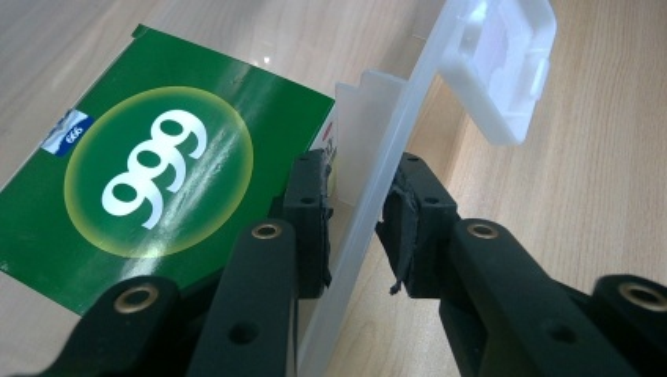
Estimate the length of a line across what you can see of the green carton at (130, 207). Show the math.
Actual size ≈ 8.5 cm
Endpoints: (54, 299), (249, 66)
Size in pixels = √((249 - 54)² + (299 - 66)²) = 304 px
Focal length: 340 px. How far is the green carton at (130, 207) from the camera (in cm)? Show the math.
Distance from the camera = focal length × actual size / size in pixels = 340 × 8.5 / 304 = 9.5 cm
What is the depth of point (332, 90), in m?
0.205
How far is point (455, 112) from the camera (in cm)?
20.1
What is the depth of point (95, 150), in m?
0.102
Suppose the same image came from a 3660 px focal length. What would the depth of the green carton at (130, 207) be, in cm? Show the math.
Distance from the camera = focal length × actual size / size in pixels = 3660 × 8.5 / 304 = 102.3 cm
